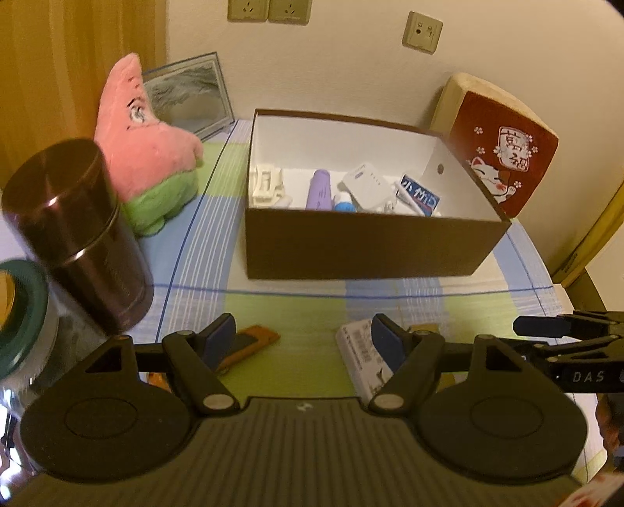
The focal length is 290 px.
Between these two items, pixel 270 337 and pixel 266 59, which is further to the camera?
pixel 266 59

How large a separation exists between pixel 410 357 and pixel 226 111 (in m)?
0.633

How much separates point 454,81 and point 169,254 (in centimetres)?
62.0

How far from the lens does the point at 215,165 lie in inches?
19.77

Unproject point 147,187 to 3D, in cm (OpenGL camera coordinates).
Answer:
(-19.1, 7.4, -31.2)

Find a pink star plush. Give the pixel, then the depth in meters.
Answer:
(144, 148), 0.299 meters

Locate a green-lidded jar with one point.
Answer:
[20, 312]

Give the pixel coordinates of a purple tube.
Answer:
(320,189)

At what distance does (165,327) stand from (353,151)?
0.415 m

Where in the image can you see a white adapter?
(369,187)

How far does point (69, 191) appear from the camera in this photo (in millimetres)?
158

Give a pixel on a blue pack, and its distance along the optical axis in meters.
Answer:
[419,193], 0.461 meters

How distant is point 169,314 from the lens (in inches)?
12.15

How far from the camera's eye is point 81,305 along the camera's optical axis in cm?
21.8

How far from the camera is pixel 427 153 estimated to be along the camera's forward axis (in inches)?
20.09

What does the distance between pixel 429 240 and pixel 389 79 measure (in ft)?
1.515

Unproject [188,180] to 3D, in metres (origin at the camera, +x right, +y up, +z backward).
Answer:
(-0.160, 0.093, -0.370)

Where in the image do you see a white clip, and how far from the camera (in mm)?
(267, 187), 444 mm

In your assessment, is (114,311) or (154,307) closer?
(114,311)

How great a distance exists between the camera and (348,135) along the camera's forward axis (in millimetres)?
472

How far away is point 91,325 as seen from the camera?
0.188 m

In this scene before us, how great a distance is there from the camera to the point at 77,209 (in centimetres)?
16.9

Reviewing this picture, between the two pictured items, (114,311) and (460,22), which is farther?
(460,22)
